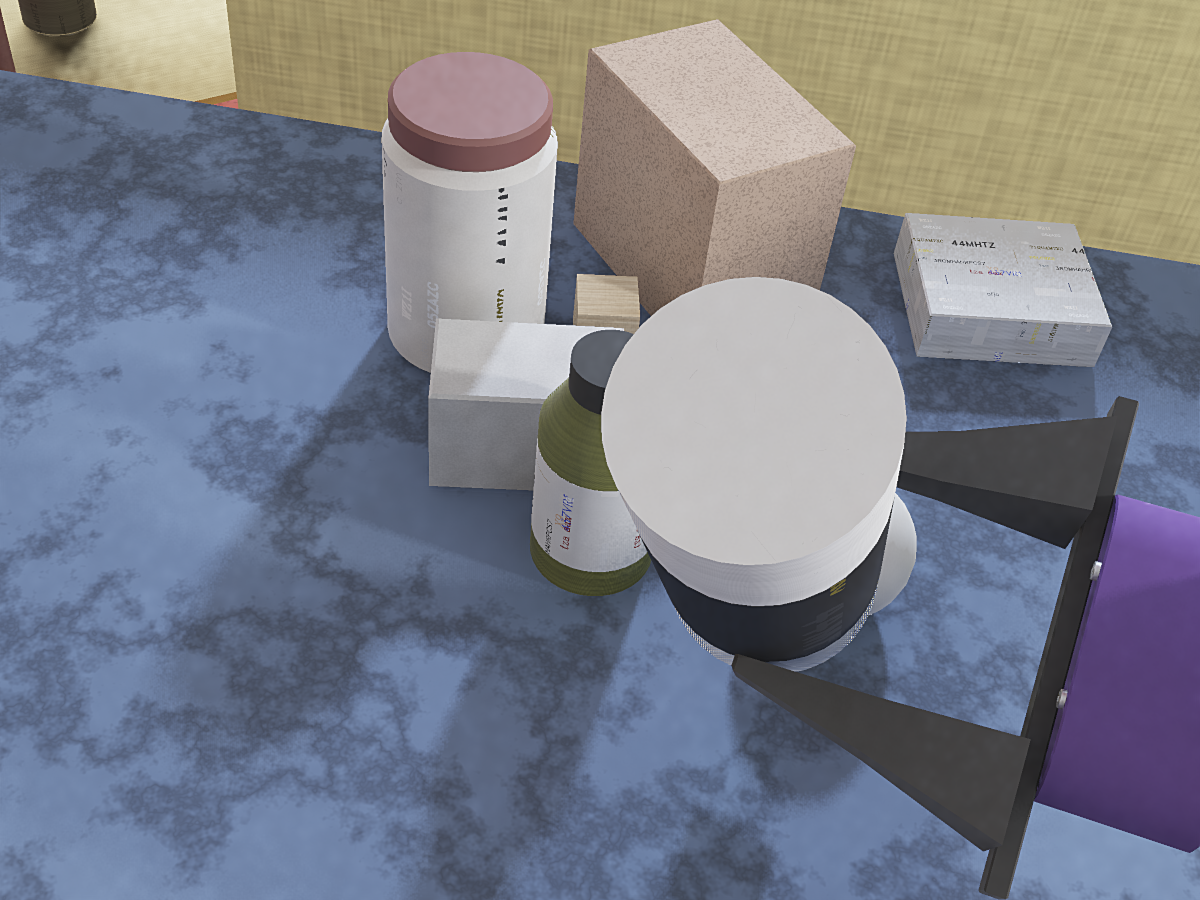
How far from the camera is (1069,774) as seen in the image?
13.86 inches

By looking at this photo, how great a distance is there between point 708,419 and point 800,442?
0.019m

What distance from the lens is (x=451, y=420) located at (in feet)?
1.824

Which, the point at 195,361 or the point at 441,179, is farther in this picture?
the point at 195,361

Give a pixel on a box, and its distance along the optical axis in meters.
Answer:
(704,166), 0.584 meters

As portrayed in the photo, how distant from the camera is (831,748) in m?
0.515

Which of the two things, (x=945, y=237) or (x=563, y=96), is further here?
(x=563, y=96)

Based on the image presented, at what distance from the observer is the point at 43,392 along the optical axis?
0.603 meters

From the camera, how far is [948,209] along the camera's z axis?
3.775 ft

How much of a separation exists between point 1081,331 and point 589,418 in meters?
0.272

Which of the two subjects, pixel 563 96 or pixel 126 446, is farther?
pixel 563 96

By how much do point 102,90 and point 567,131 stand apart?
468 mm

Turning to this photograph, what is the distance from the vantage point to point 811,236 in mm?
631

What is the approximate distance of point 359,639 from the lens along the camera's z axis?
0.531 metres

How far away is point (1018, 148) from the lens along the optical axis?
110.2 cm

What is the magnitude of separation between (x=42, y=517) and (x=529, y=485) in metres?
0.189

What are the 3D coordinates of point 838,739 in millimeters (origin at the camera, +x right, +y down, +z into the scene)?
(62, 75, 373)

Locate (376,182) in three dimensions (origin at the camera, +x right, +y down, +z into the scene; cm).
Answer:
(-11.1, -13.3, 71.9)
